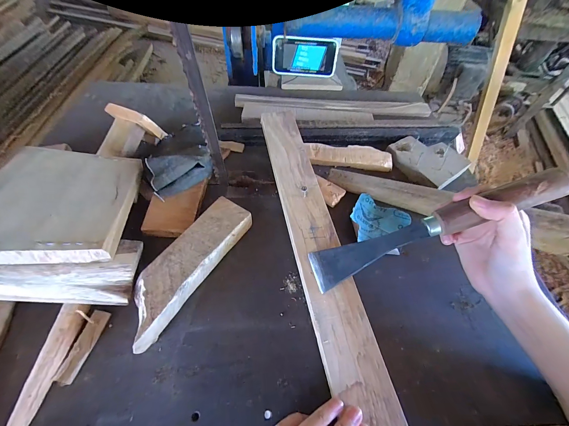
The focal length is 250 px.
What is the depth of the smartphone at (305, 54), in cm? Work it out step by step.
Edge pixels: (271, 54), (337, 58)
Actual size across the view ≈ 16.0 cm
Size in pixels = √((337 - 271)² + (58 - 54)²) = 66 px
Distance = focal length · actual size / size in pixels = 250 · 16.0 / 66 = 60.6 cm
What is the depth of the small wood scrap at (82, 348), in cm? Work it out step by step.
Edge pixels: (103, 311), (60, 385)
Actual size across the view ≈ 9.2 cm
Size in pixels = √((103 - 60)² + (385 - 311)²) = 86 px
Distance = focal length · actual size / size in pixels = 250 · 9.2 / 86 = 26.7 cm
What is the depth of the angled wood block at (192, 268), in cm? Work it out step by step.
Edge pixels: (249, 211), (133, 352)
Actual size across the view ≈ 23.0 cm
Size in pixels = √((249 - 133)² + (352 - 211)²) = 183 px
Distance = focal length · actual size / size in pixels = 250 · 23.0 / 183 = 31.4 cm
